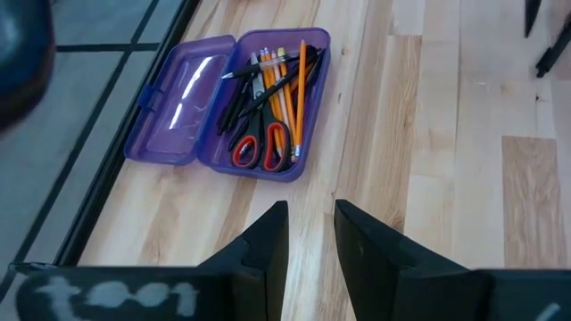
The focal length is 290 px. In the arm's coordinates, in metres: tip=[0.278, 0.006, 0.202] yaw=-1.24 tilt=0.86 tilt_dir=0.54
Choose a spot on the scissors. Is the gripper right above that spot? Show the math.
Scissors: at (254, 147)
Where the gripper would land: (347, 277)
Error right in the picture ≈ -0.100 m
Error up in the picture ≈ 0.155 m
Picture right, in the arm's axes = (cos(yaw), sin(yaw)) = (cos(-1.24), sin(-1.24)) = (0.325, -0.946)
Picture up, in the arm's axes = (-sin(yaw), cos(yaw)) = (0.946, 0.325)
Move = error right × picture right + error up × picture up = -0.100 × (0.325, -0.946) + 0.155 × (0.946, 0.325) = (0.114, 0.145) m
Goal = tip + move = (0.278, 0.006) + (0.114, 0.145) = (0.392, 0.151) m
Distance to move = √(0.114² + 0.145²) = 0.184 m
Lined up (within 0.02 m)? 0.184 ≥ 0.02, so no
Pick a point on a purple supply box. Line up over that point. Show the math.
Purple supply box: at (173, 137)
Where the gripper would land: (347, 277)
Error right in the picture ≈ -0.233 m
Error up in the picture ≈ 0.197 m
Picture right, in the arm's axes = (cos(yaw), sin(yaw)) = (cos(-1.24), sin(-1.24)) = (0.325, -0.946)
Picture up, in the arm's axes = (-sin(yaw), cos(yaw)) = (0.946, 0.325)
Move = error right × picture right + error up × picture up = -0.233 × (0.325, -0.946) + 0.197 × (0.946, 0.325) = (0.111, 0.284) m
Goal = tip + move = (0.278, 0.006) + (0.111, 0.284) = (0.389, 0.290) m
Distance to move = √(0.111² + 0.284²) = 0.305 m
Lined up to begin with (within 0.02 m)? 0.305 ≥ 0.02, so no
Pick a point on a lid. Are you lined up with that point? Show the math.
Lid: at (175, 101)
Where the gripper would land: (347, 277)
Error right in the picture ≈ -0.243 m
Error up in the picture ≈ 0.266 m
Picture right, in the arm's axes = (cos(yaw), sin(yaw)) = (cos(-1.24), sin(-1.24)) = (0.325, -0.946)
Picture up, in the arm's axes = (-sin(yaw), cos(yaw)) = (0.946, 0.325)
Move = error right × picture right + error up × picture up = -0.243 × (0.325, -0.946) + 0.266 × (0.946, 0.325) = (0.173, 0.316) m
Goal = tip + move = (0.278, 0.006) + (0.173, 0.316) = (0.451, 0.322) m
Distance to move = √(0.173² + 0.316²) = 0.360 m
Lined up (within 0.02 m)? 0.360 ≥ 0.02, so no
